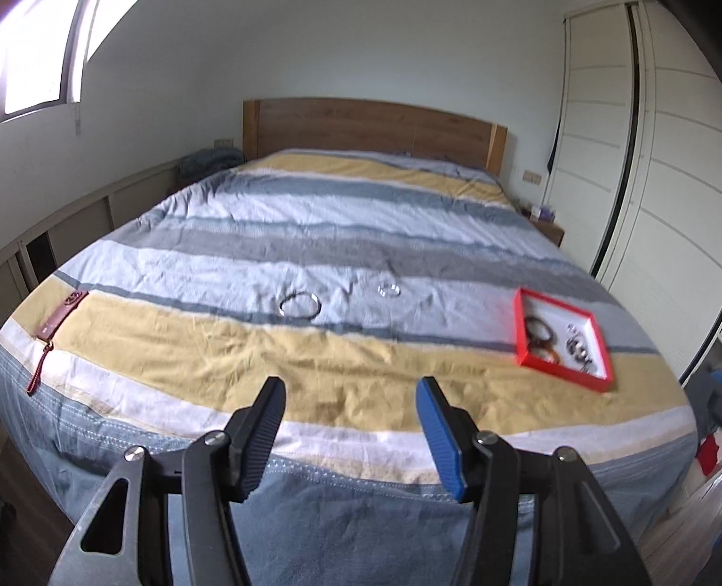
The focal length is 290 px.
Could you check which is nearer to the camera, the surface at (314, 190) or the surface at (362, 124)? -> The surface at (314, 190)
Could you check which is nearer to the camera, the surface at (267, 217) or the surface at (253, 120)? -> The surface at (267, 217)
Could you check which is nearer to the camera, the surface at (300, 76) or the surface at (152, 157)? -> The surface at (152, 157)
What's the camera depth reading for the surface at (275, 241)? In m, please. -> 0.71 m
